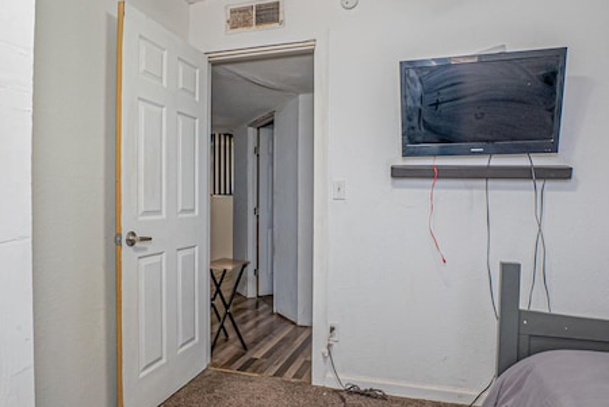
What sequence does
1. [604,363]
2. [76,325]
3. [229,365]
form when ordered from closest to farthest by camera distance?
[604,363], [76,325], [229,365]

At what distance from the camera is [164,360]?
2.06 metres

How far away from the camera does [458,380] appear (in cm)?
204

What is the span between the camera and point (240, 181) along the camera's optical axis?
4405 mm

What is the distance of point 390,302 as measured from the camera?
83.8 inches

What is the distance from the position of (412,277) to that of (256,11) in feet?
6.18

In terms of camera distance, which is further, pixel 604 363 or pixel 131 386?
pixel 131 386

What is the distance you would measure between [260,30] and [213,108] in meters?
1.63

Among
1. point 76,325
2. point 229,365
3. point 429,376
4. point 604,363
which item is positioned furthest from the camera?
point 229,365

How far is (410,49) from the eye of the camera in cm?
204

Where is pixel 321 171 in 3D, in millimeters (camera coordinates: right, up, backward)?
(107, 202, -2222)

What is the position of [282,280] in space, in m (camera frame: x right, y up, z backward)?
(-0.22, -0.76, -3.71)

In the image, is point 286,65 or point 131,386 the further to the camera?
point 286,65

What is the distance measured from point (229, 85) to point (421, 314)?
7.66ft

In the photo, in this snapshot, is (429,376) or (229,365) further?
(229,365)

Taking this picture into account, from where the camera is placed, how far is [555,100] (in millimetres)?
1729

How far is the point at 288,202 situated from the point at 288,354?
145cm

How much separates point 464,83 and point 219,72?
179 cm

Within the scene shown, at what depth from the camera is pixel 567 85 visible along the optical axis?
1.83 m

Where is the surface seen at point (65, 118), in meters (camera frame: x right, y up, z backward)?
(-1.04, 0.38, -1.63)

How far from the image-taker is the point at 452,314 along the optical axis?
2.03m

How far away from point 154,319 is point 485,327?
5.82ft

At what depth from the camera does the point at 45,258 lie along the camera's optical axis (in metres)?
1.56
